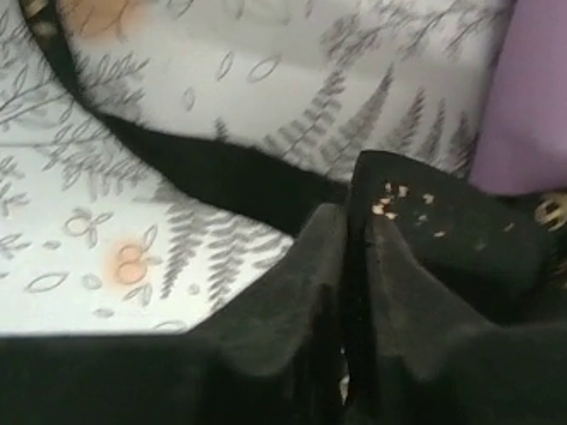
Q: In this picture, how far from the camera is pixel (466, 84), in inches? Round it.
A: Roughly 10 in from the viewpoint.
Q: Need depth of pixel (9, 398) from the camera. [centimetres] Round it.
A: Somewhere near 3 cm.
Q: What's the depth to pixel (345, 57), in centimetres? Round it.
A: The camera is 23 cm from pixel (345, 57).
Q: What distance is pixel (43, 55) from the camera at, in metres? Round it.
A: Looks like 0.18 m.
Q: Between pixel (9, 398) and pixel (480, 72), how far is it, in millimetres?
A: Just about 251 mm.
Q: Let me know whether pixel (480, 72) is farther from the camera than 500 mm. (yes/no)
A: No
